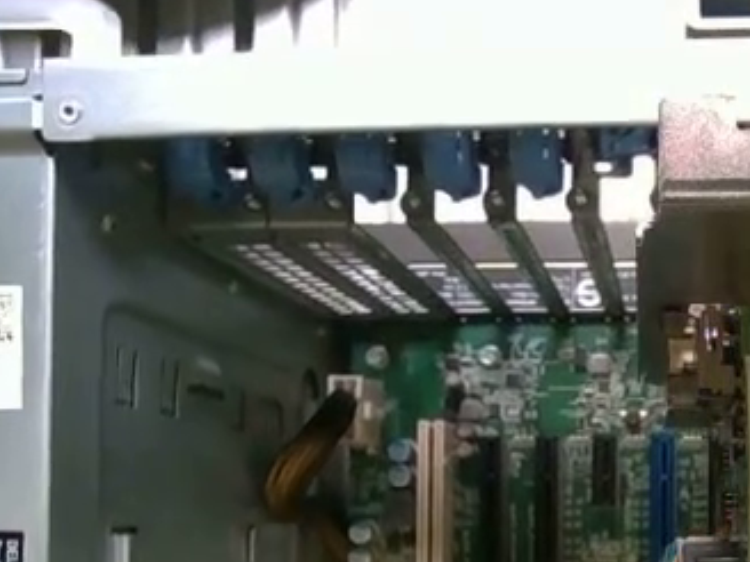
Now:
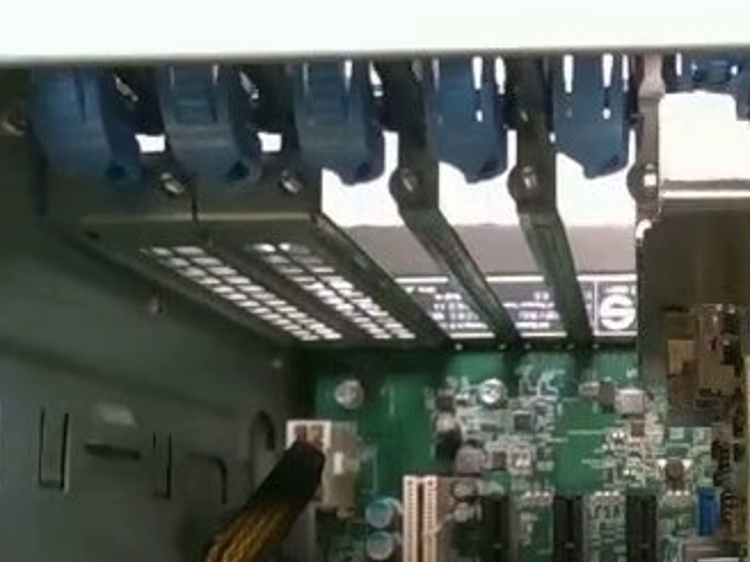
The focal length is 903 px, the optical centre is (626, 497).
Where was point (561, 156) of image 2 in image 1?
[518, 184]
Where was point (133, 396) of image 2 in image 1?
[219, 352]
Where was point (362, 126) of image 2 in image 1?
[381, 163]
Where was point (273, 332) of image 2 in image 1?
[318, 307]
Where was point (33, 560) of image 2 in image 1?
[157, 462]
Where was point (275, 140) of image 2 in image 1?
[322, 172]
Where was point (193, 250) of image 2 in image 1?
[264, 246]
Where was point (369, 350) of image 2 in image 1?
[392, 322]
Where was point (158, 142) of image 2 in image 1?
[242, 173]
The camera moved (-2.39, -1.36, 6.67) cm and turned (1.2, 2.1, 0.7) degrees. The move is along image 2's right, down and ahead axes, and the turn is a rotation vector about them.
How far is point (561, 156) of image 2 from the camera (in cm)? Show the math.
In image 1: (518, 184)
Lens distortion: small
With the camera's turn undone = (518, 184) rotated by (-1.2, -2.1, -0.7) degrees = (481, 205)
Parallax in x = 481 − 561 = -80 px
Pixels from centre = 481 − 626 = -145 px
Depth = (focal length × move right − pixels from centre × move ahead) / parallax = (903 × (-2.39) − (-145) × 6.67) / (-80) = (-2158.17 − (-967.15)) / (-80) = -1191.02 / (-80) = 14.9 cm
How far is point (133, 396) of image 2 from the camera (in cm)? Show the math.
In image 1: (219, 352)
Lens distortion: small
With the camera's turn undone = (219, 352) rotated by (-1.2, -2.1, -0.7) degrees = (178, 374)
Parallax in x = 178 − 133 = 45 px
Pixels from centre = 178 − 626 = -448 px
Depth = (focal length × move right − pixels from centre × move ahead) / parallax = (903 × (-2.39) − (-448) × 6.67) / 45 = (-2158.17 − (-2988.16)) / 45 = 829.99 / 45 = 18.4 cm
